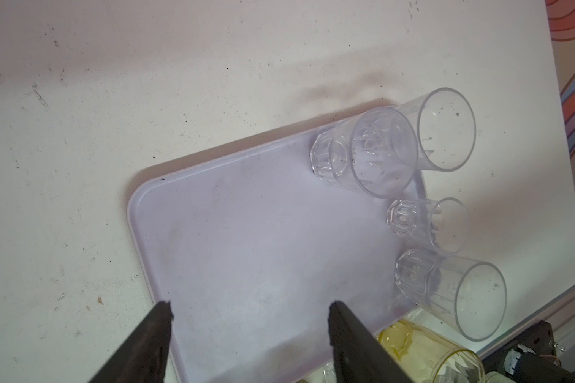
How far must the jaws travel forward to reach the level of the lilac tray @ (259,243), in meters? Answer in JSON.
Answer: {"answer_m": 0.177}
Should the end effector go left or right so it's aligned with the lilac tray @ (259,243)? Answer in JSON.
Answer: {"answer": "right"}
